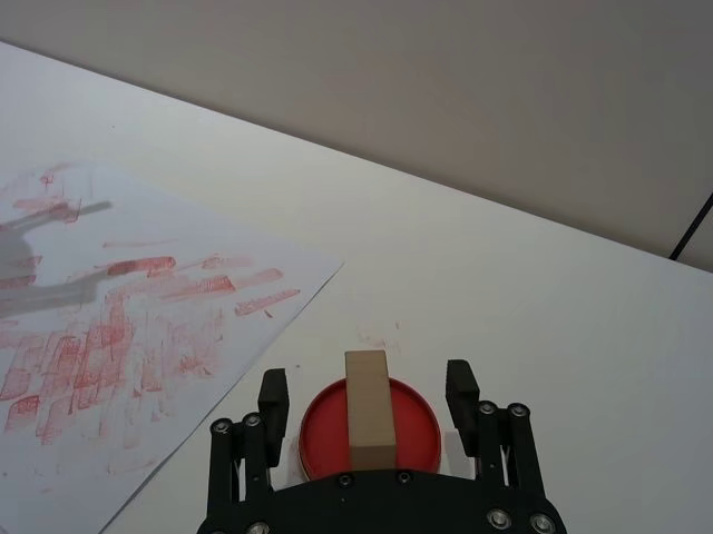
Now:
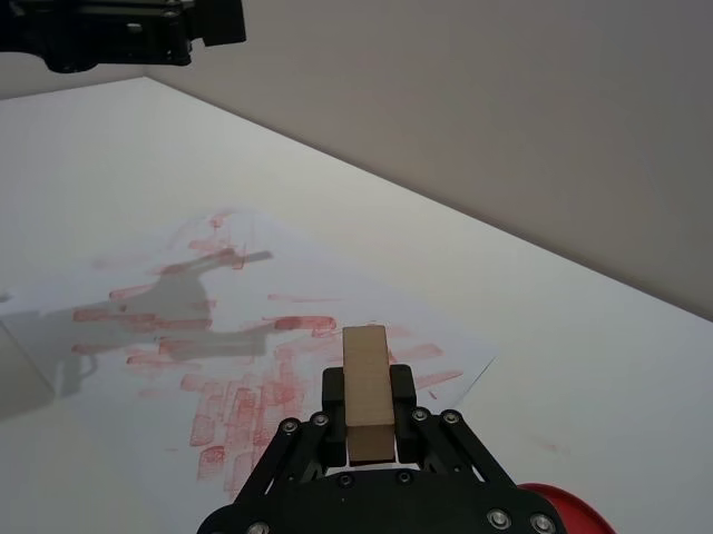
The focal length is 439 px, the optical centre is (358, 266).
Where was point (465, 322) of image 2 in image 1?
[309, 244]
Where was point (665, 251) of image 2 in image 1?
[498, 156]
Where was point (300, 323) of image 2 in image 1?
[135, 266]
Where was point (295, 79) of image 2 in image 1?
[132, 19]
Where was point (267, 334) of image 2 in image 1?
[99, 281]
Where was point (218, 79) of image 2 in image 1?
[51, 26]
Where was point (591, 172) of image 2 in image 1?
[423, 86]
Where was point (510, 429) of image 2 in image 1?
[343, 334]
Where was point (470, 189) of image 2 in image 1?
[322, 119]
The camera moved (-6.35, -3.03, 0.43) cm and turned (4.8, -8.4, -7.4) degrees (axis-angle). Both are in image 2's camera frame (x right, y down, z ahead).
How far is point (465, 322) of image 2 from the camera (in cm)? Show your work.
Same point in image 1: (309, 244)
Lens distortion: small
Corrected for the turn = (309, 244) rotated by (-4.8, 8.4, 7.4) degrees = (374, 279)
Parallax in x = 374 − 465 = -91 px
Pixels from centre = 374 − 358 = 16 px
Depth = (focal length × move right − pixels from centre × move ahead) / parallax = (439 × (-6.35) − 16 × 0.43) / (-91) = (-2787.65 − 6.88) / (-91) = -2794.53 / (-91) = 30.7 cm
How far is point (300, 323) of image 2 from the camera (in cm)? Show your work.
Same point in image 1: (135, 266)
Lens distortion: small
Corrected for the turn = (135, 266) rotated by (-4.8, 8.4, 7.4) degrees = (210, 279)
Parallax in x = 210 − 300 = -90 px
Pixels from centre = 210 − 358 = -148 px
Depth = (focal length × move right − pixels from centre × move ahead) / parallax = (439 × (-6.35) − (-148) × 0.43) / (-90) = (-2787.65 − (-63.64)) / (-90) = -2724.01 / (-90) = 30.3 cm
